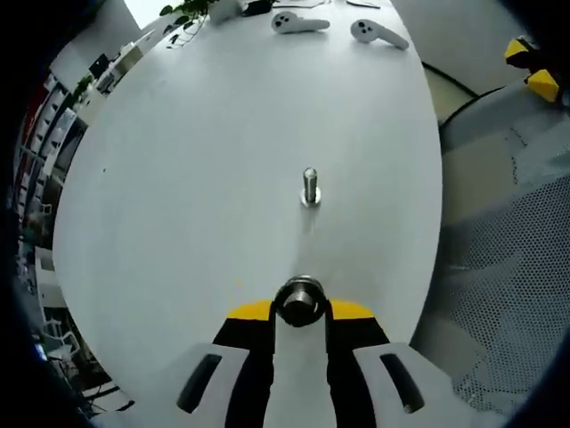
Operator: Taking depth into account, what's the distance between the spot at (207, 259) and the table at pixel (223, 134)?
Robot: Roughly 0.15 m.
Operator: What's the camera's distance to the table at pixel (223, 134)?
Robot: Roughly 0.21 m.
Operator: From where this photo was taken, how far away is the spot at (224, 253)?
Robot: Roughly 0.18 m.
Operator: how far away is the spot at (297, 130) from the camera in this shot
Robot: Roughly 0.21 m.
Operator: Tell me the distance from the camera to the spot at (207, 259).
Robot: Roughly 0.18 m.
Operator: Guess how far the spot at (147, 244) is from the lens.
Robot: Roughly 0.19 m.
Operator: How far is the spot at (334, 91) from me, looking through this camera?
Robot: Roughly 0.22 m.
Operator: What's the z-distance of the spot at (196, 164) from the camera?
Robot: Roughly 0.21 m.
